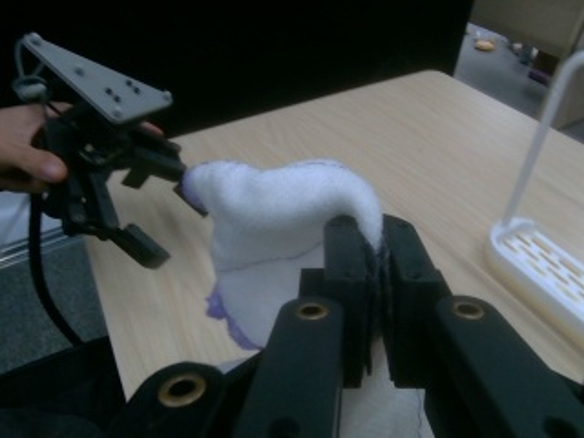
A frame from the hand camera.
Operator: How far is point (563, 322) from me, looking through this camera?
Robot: ~29.8 centimeters
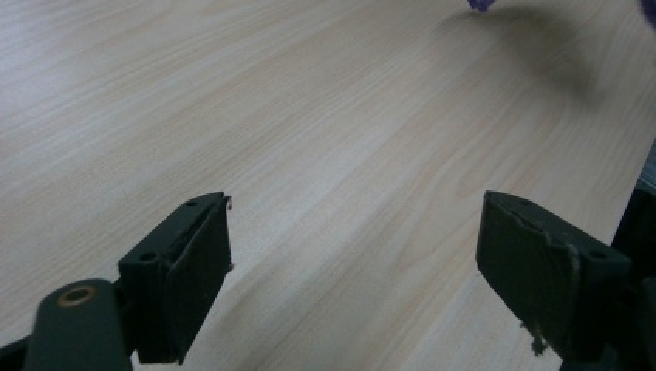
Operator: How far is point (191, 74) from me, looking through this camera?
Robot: ~17.3 centimeters
